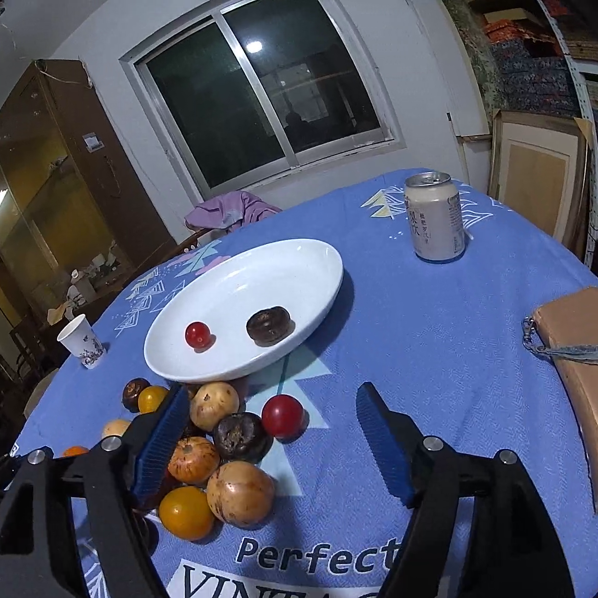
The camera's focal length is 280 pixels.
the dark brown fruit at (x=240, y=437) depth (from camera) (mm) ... 188
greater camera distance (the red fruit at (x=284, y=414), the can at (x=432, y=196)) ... can
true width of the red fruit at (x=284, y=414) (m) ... 0.030
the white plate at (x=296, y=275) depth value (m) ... 0.367
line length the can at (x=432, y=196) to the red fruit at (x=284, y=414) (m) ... 0.244
